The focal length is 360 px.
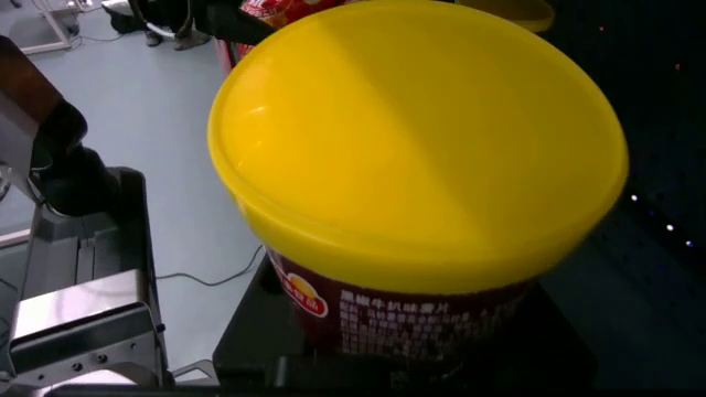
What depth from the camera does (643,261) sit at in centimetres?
30.9

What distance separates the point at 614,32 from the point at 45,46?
11.104ft

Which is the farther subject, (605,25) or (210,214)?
(210,214)

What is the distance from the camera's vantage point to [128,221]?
51.9cm

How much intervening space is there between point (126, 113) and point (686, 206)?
2.387 meters

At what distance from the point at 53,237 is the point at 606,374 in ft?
2.133

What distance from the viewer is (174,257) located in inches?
55.68

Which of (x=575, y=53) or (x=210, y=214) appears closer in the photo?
(x=575, y=53)

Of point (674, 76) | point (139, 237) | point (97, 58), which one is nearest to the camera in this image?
point (674, 76)

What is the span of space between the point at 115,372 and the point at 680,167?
567mm

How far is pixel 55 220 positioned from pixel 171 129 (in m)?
1.540

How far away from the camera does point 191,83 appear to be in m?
2.141

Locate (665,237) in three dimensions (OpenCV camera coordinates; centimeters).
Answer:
(25.4, 3.3, 29.4)

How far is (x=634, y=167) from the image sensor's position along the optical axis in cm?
30.6

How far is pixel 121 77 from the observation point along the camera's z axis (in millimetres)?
2287

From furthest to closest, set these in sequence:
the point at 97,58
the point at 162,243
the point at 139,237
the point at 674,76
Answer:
the point at 97,58, the point at 162,243, the point at 139,237, the point at 674,76

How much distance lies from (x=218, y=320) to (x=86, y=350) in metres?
0.863

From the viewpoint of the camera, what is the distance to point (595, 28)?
0.307 m

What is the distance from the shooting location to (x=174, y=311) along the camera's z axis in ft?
4.196

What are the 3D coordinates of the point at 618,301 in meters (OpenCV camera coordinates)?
(0.233, 0.091, 0.317)

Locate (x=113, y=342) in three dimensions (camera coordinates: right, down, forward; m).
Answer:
(-0.284, 0.172, 0.430)

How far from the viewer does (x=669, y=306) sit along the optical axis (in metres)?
0.296
